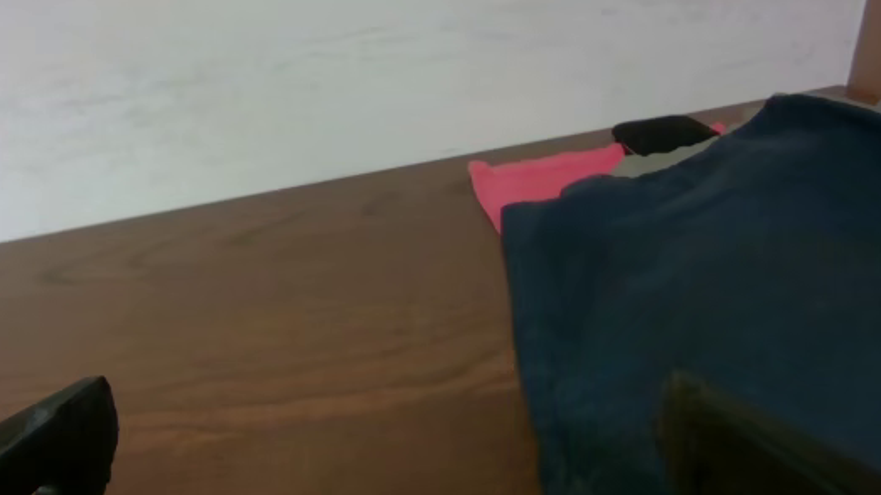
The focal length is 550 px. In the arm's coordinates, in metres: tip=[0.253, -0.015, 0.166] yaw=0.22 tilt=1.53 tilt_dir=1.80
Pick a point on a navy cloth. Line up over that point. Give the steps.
Navy cloth: at (728, 266)
Where the gripper would land: below the image
Error right in the image ≈ 0.168 m
Error up in the image ≈ 0.186 m
Image right, in the arm's axes = (cos(yaw), sin(yaw)) = (cos(0.22), sin(0.22)) = (0.976, 0.218)
Image up, in the arm's axes = (-sin(yaw), cos(yaw)) = (-0.218, 0.976)
Move = error right × image right + error up × image up = 0.168 × (0.976, 0.218) + 0.186 × (-0.218, 0.976) = (0.123, 0.218) m
Goal = tip + move = (0.253, -0.015) + (0.123, 0.218) = (0.376, 0.203) m
Distance to move = √(0.123² + 0.218²) = 0.250 m
Lined up already (within 0.02 m)? 0.250 ≥ 0.02, so no
